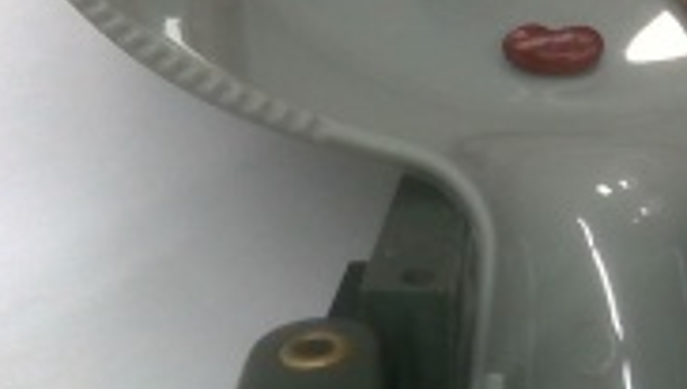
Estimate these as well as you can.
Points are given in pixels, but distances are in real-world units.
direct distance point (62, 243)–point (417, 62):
71 millimetres
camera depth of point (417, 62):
113 millimetres
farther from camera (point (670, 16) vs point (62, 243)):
point (62, 243)
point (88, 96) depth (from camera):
159 millimetres
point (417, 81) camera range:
111 millimetres
